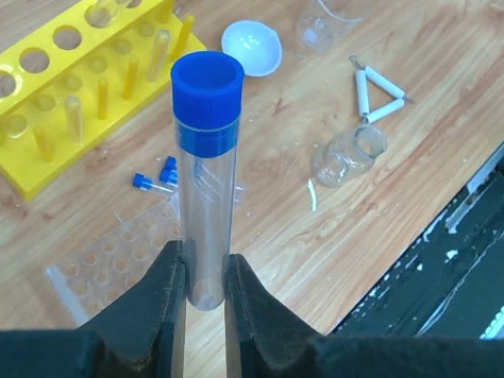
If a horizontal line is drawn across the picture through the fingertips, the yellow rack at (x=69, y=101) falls above it.
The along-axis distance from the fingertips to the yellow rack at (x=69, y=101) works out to 7.8 inches.
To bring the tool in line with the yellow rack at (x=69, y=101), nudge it left.
